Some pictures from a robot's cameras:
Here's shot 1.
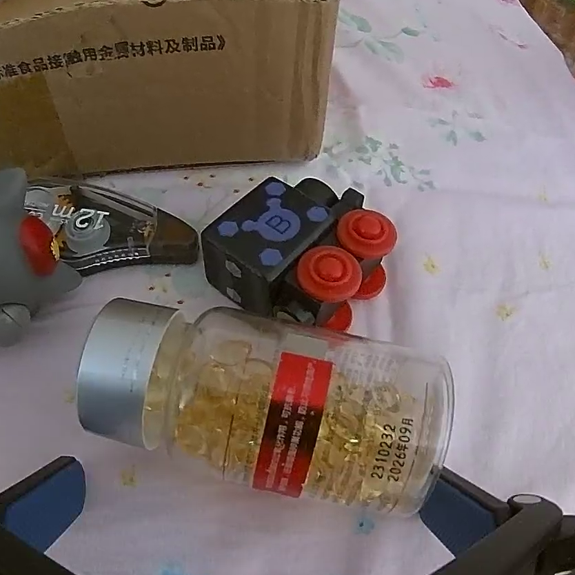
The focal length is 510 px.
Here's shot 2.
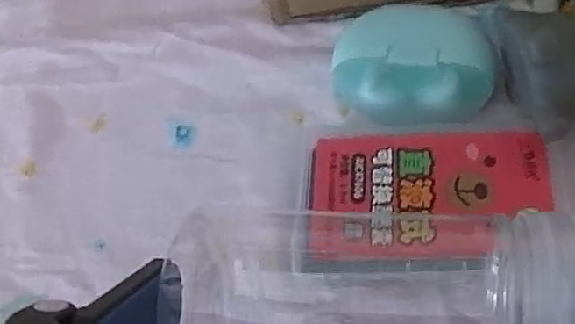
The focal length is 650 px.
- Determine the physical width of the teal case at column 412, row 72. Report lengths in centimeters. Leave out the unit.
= 5.8
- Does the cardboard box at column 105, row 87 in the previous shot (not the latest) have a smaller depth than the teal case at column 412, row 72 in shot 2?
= yes
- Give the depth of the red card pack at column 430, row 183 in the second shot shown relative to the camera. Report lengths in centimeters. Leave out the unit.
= 20.6
